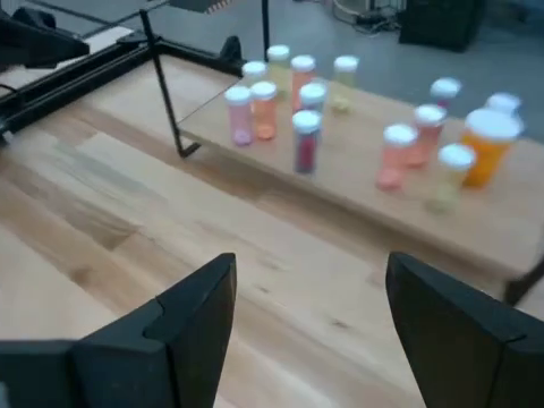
Query: In this wrist-cam shot, is the pink medicine bottle located at <237, 95> on the left or the right side of the fingers?
Result: Left
Query: For pointing straight at the pink medicine bottle located at <237, 95>, is the needed shift up or down in the camera frame?
Result: Up
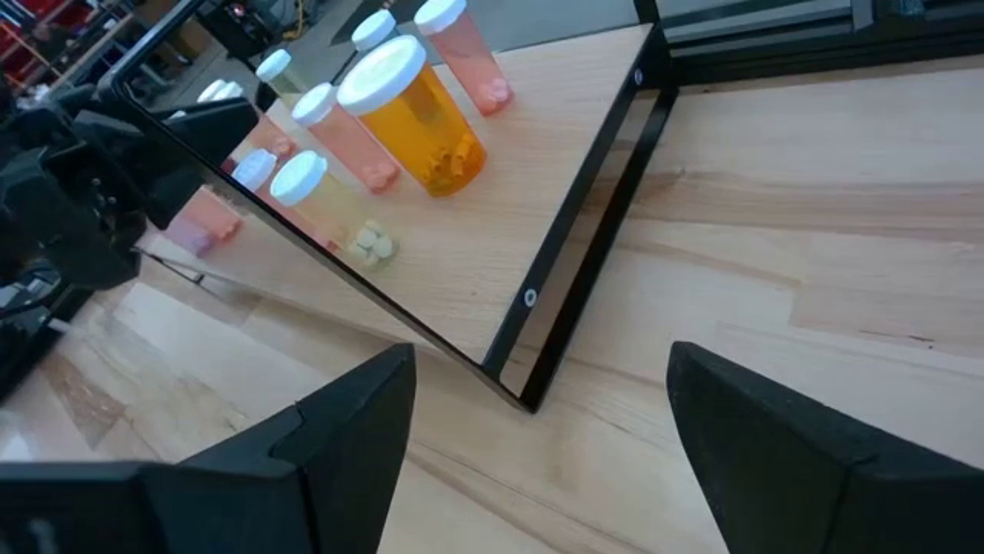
Query: In this wrist-cam shot, is the cap located at <385, 74> on the left or the right side of the fingers?
Result: Left
Query: For pointing straight at the pink medicine bottle located at <463, 36>, is the needed shift up or down in the camera frame?
Result: Up
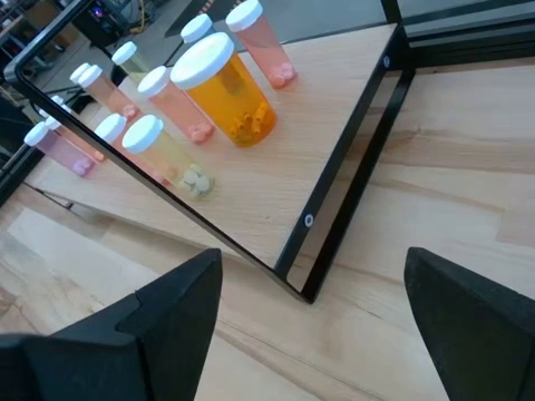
Query: In this wrist-cam shot, is the cap located at <204, 59> on the left or the right side of the fingers?
Result: Left
Query: For pointing straight at the cap located at <204, 59>, is the needed shift up or down in the camera frame?
Result: Up
